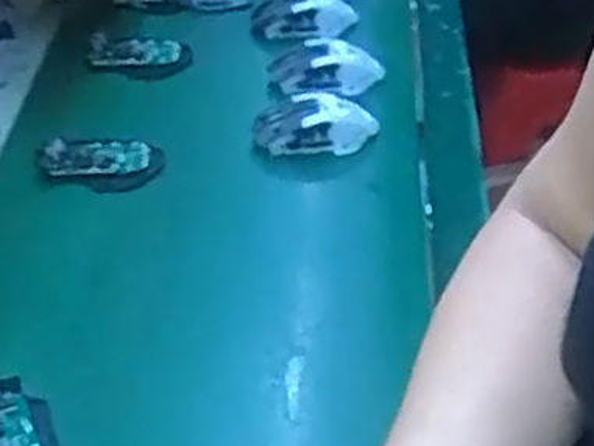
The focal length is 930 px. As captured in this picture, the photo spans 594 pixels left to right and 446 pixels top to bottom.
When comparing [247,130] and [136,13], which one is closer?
[247,130]

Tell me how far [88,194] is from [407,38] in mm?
419

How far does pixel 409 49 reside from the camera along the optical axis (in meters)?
1.033

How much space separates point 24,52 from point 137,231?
1.097 ft

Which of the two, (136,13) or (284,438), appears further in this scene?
(136,13)

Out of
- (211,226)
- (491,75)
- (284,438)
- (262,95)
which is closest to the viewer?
(284,438)

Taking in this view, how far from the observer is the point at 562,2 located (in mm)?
1525

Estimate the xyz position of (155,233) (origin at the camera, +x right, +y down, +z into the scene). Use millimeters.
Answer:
(-129, 9, 845)

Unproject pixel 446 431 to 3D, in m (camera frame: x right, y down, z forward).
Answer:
(0.055, 0.076, 0.338)

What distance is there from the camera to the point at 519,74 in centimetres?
155.3

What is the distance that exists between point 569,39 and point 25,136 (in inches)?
38.62

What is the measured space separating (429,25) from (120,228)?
44.9 cm

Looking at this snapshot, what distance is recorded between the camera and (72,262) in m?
0.820

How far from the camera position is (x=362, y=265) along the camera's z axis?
855 mm

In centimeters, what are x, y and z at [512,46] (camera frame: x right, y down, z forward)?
(34.1, -27.9, 153.5)

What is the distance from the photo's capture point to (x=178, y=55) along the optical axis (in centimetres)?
102.3

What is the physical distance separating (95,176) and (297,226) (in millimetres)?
191

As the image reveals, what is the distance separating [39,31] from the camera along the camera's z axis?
42.34 inches

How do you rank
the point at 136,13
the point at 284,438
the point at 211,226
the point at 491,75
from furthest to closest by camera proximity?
the point at 491,75 > the point at 136,13 > the point at 211,226 > the point at 284,438

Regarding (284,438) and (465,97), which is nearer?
(284,438)

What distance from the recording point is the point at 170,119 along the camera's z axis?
936mm

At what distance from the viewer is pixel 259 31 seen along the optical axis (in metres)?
1.051

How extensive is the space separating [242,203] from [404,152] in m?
0.166
